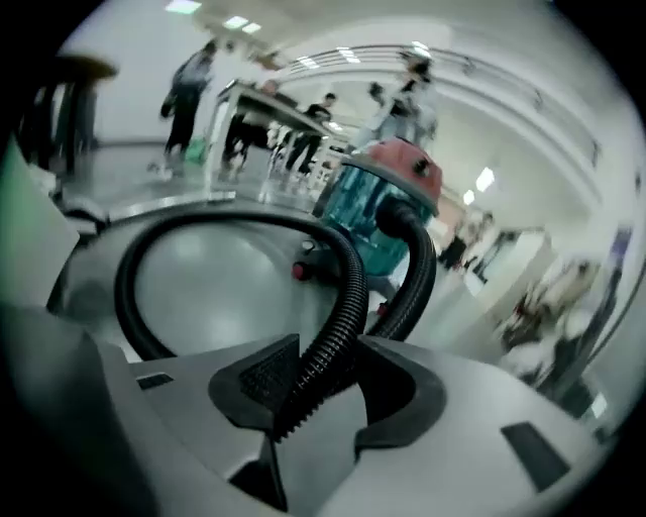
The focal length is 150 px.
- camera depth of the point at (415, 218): 0.26 m
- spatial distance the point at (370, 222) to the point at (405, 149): 0.18 m
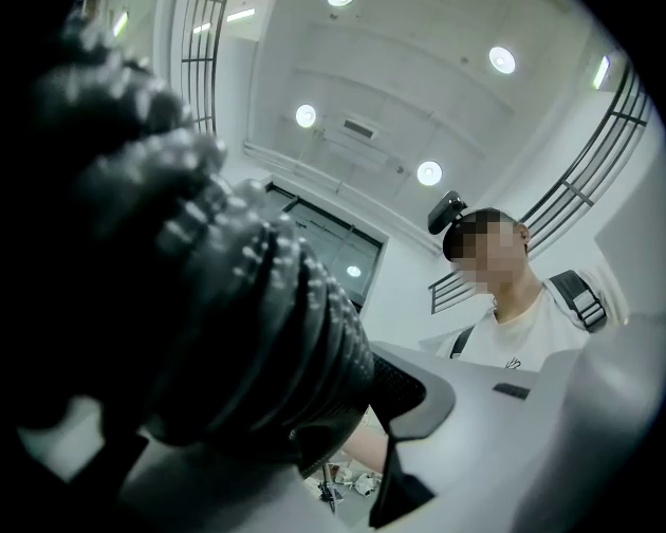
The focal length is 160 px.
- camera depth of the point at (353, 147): 3.09 m
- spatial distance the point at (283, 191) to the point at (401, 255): 3.33 m
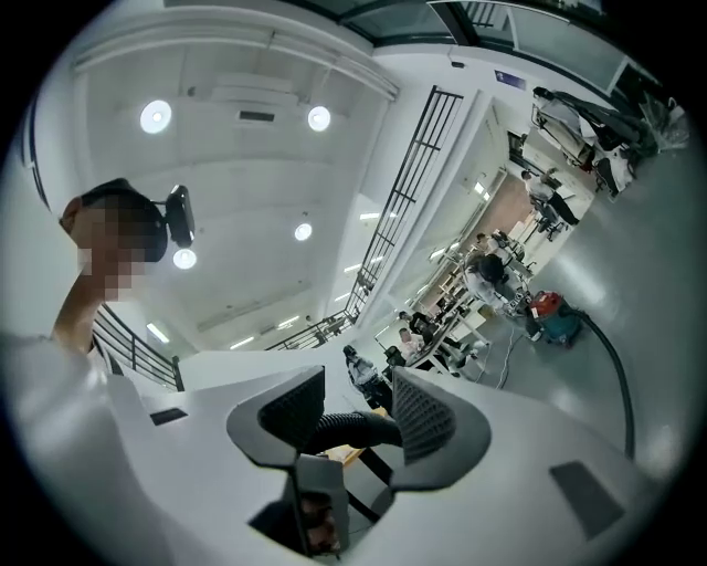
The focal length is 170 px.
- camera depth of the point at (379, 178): 3.92 m
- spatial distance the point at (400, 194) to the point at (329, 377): 4.78 m
